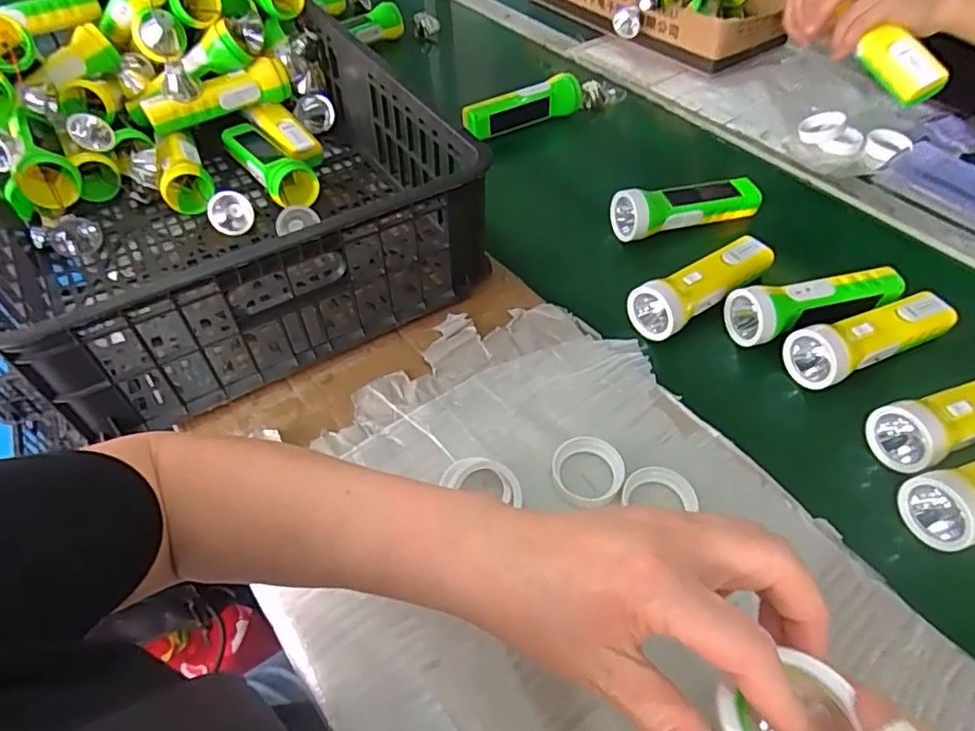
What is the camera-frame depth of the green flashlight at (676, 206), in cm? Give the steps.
Edges: (609, 220), (761, 190)
True size across the line of sight ≈ 16.3 cm
Apparent size = √((761 − 609)² + (220 − 190)²) = 155 px
Focal length ≈ 600 px
Depth = focal length × true size / apparent size = 600 × 16.3 / 155 = 63.1 cm
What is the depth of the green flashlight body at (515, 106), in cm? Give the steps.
Edges: (463, 127), (581, 87)
True size across the line of sight ≈ 15.7 cm
Apparent size = √((581 − 463)² + (127 − 87)²) = 125 px
Depth = focal length × true size / apparent size = 600 × 15.7 / 125 = 75.4 cm
